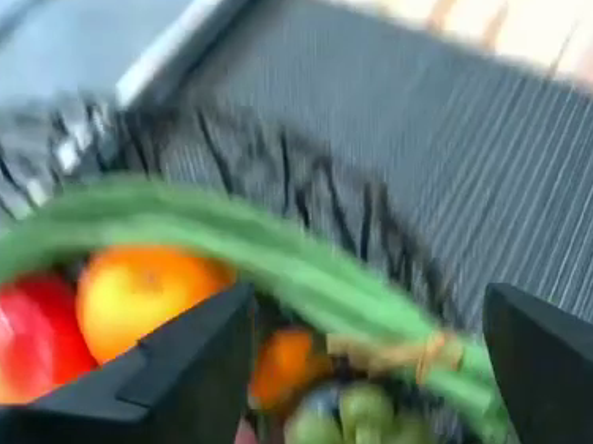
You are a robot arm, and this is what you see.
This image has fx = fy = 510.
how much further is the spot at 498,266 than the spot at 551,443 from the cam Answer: About 21.9 centimetres
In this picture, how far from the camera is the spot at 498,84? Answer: About 35.4 centimetres
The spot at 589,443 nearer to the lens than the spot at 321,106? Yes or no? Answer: Yes
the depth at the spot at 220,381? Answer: About 8.2 centimetres
